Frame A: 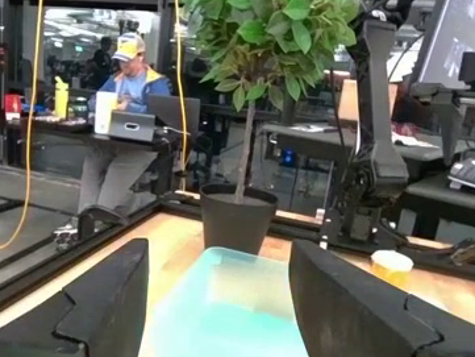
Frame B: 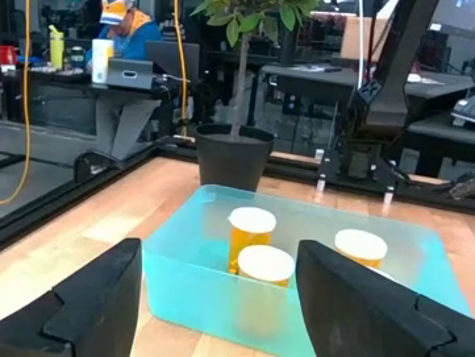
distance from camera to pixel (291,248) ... 0.5 meters
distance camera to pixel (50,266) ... 0.4 meters
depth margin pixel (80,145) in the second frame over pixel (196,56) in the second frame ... 1.3 meters
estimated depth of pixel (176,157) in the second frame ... 0.8 meters
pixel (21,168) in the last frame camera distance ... 3.1 meters
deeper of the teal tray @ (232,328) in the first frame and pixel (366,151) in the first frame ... pixel (366,151) in the first frame
